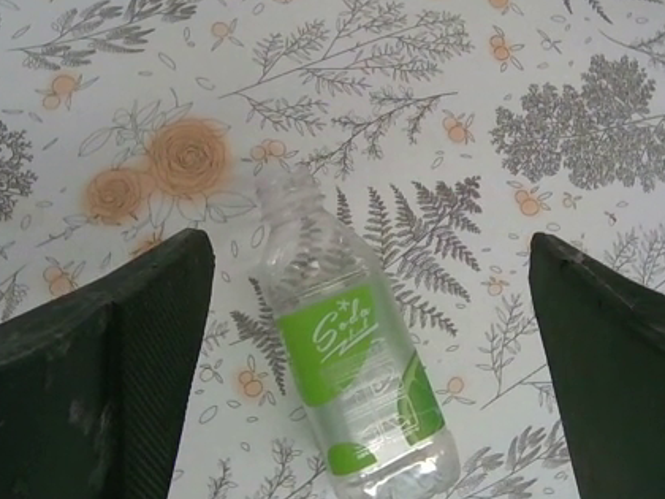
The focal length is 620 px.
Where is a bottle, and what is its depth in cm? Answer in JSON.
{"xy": [388, 447], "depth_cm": 26.3}
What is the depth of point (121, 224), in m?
0.322
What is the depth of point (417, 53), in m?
0.375
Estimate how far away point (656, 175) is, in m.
0.382
